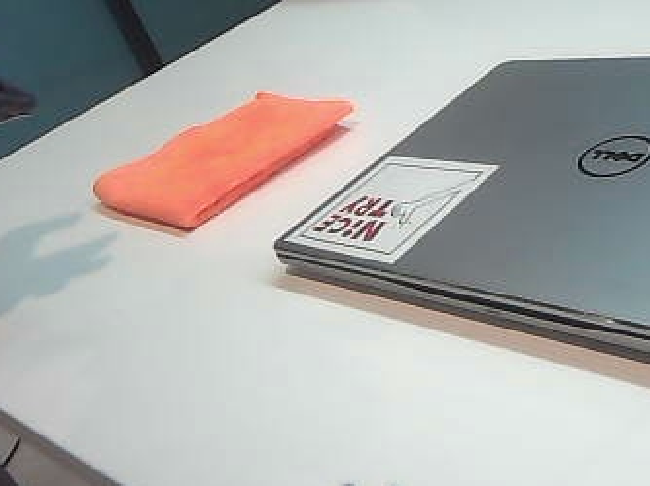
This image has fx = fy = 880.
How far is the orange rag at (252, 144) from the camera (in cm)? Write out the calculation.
Actual size ≈ 17.6 cm
Endpoints: (125, 213), (338, 99)
Apparent size = √((338 - 125)² + (213 - 99)²) = 242 px
Distance from the camera = focal length · actual size / apparent size = 880 · 17.6 / 242 = 64.0 cm
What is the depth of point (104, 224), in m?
0.663
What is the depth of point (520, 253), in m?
0.401
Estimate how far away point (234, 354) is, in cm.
44.3
